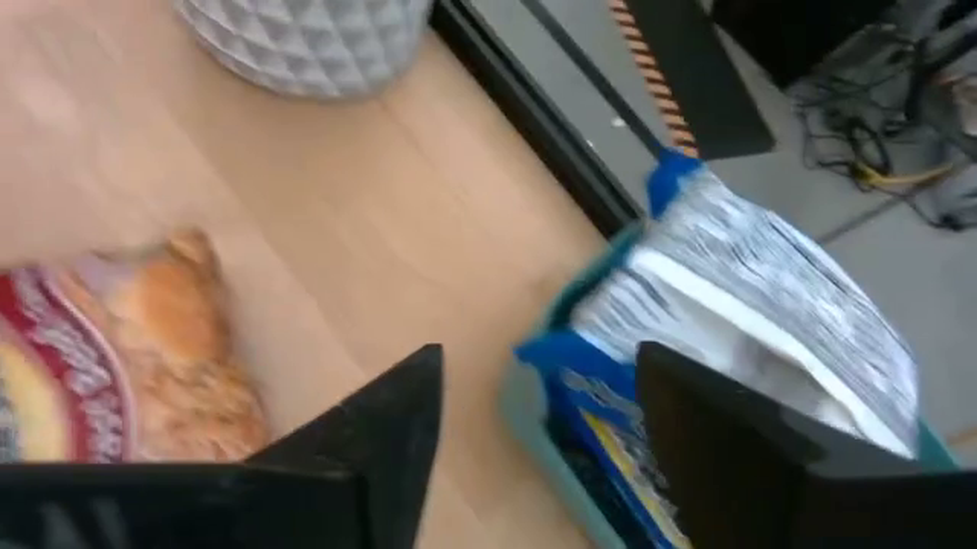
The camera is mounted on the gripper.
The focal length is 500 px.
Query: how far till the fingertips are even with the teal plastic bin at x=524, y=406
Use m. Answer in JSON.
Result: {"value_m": 0.080}
